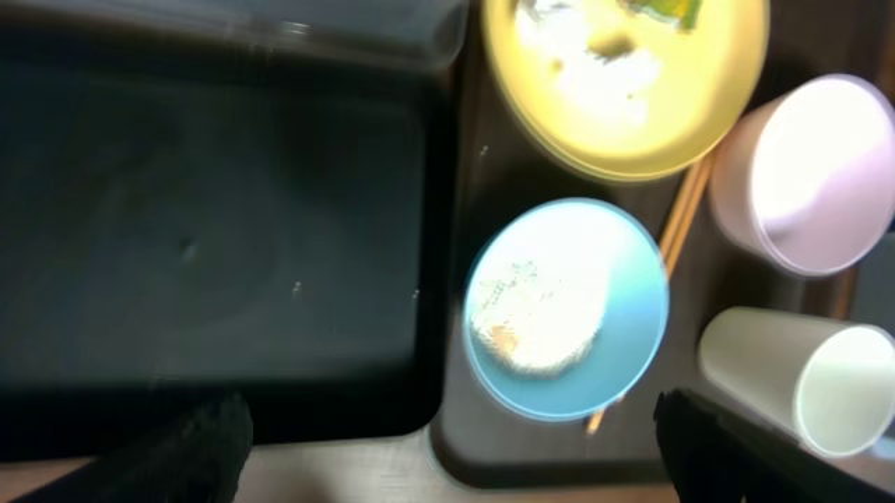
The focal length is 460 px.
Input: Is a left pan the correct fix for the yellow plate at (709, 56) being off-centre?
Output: no
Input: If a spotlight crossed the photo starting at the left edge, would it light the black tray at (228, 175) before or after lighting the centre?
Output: before
